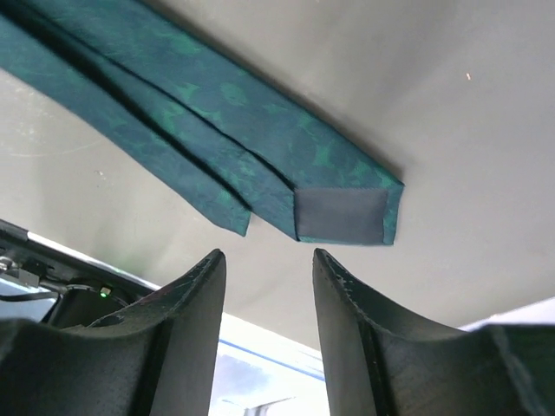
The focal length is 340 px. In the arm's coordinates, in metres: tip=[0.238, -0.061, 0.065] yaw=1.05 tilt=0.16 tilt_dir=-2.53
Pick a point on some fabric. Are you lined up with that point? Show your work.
Fabric: pixel (236, 147)
Spot straight below the gripper: (283, 184)
Offset right in the picture ≈ -0.025 m
Offset up in the picture ≈ 0.019 m
Picture right, in the arm's axes = (cos(yaw), sin(yaw)) = (cos(1.05), sin(1.05)) = (0.498, 0.867)
Picture up, in the arm's axes = (-sin(yaw), cos(yaw)) = (-0.867, 0.498)
Move = offset right × picture right + offset up × picture up = -0.025 × (0.498, 0.867) + 0.019 × (-0.867, 0.498) = (-0.029, -0.012) m
Target = tip + move = (0.238, -0.061) + (-0.029, -0.012) = (0.209, -0.073) m
Length of the move = √((-0.029)² + (-0.012)²) = 0.031 m
Lined up (within 0.02 m)? 0.031 ≥ 0.02, so no
